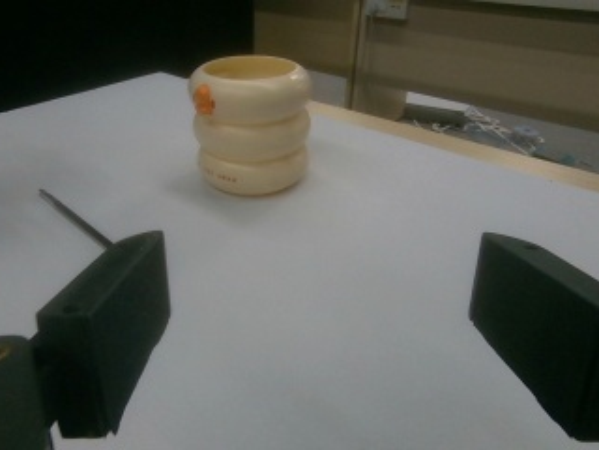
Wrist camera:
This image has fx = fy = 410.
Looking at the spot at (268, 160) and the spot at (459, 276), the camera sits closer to the spot at (459, 276).
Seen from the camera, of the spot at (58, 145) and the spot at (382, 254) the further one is the spot at (58, 145).
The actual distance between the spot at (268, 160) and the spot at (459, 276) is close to 16.8 centimeters.
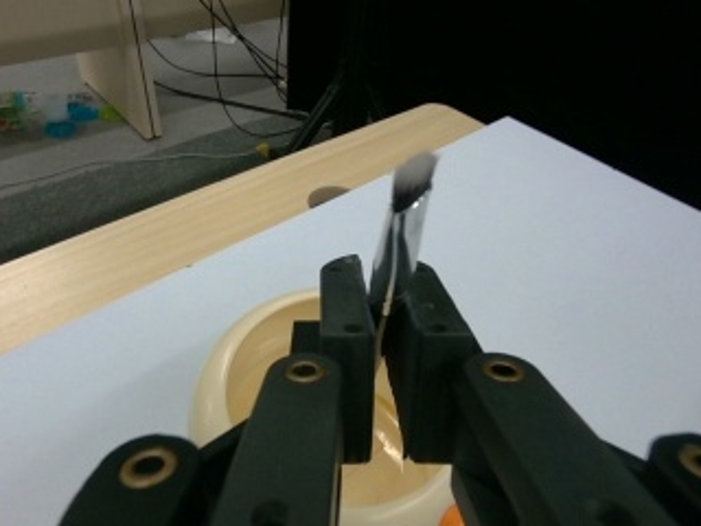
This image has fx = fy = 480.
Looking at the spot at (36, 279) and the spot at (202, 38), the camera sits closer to the spot at (36, 279).
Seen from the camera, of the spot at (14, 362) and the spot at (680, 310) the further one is the spot at (680, 310).
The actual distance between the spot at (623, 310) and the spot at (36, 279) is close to 40.7 centimeters.
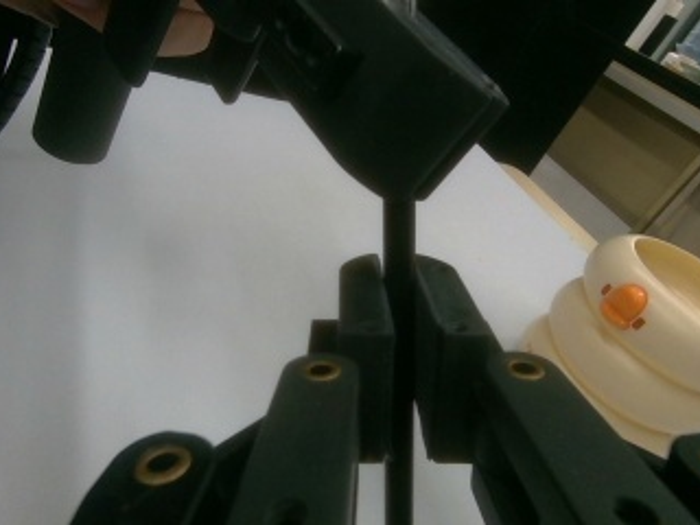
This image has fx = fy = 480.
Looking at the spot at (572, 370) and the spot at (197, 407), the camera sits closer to the spot at (197, 407).
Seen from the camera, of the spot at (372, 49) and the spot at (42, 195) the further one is the spot at (42, 195).
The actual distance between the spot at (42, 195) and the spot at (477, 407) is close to 26.5 centimeters.
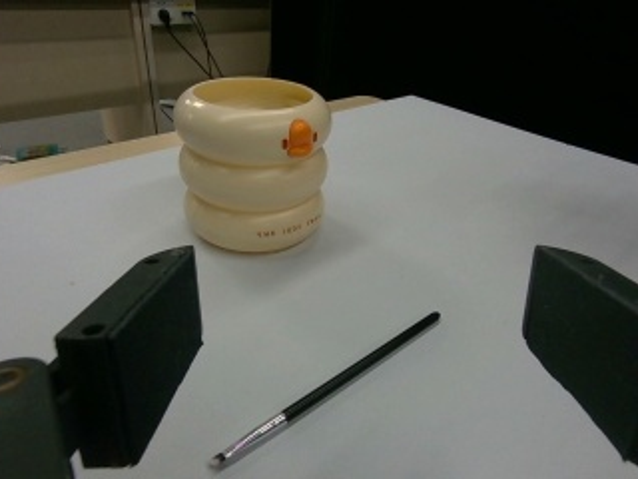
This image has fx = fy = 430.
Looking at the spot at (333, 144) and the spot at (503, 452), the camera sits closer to the spot at (503, 452).
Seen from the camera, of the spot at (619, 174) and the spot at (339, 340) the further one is the spot at (619, 174).
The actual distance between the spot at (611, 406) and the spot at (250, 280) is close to 22.0 centimeters.
